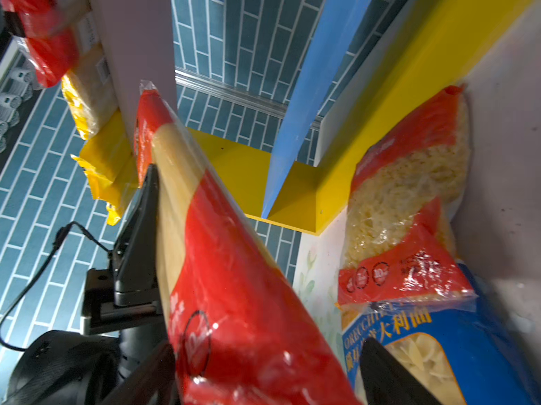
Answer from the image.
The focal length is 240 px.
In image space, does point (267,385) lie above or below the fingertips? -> below
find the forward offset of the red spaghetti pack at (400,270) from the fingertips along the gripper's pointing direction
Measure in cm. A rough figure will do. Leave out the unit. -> 10
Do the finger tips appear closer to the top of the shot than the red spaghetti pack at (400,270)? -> no
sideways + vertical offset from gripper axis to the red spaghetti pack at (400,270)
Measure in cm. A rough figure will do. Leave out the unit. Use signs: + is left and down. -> (-12, 5)
